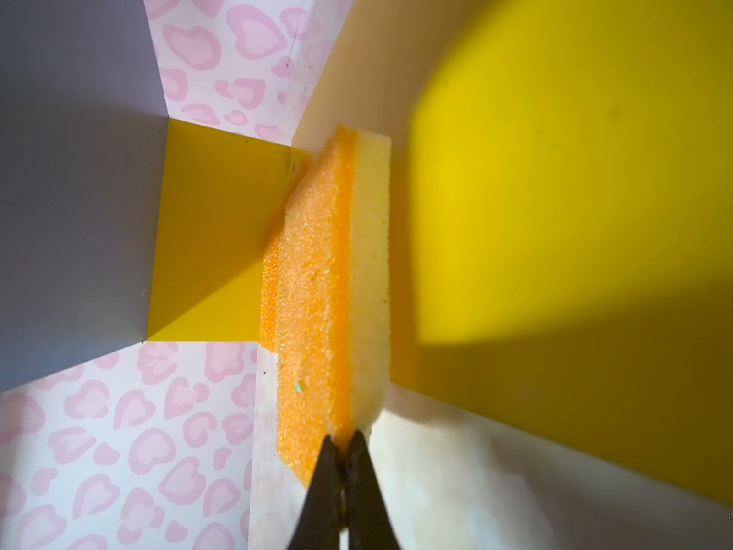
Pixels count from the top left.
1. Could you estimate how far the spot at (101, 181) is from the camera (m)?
About 0.140 meters
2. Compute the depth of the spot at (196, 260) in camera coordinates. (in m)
About 0.282 meters
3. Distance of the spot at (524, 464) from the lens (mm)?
About 84 millimeters
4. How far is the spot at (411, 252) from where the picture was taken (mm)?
About 114 millimeters
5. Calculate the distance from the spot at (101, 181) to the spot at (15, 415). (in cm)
About 57.8 centimeters
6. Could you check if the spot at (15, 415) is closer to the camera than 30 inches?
Yes
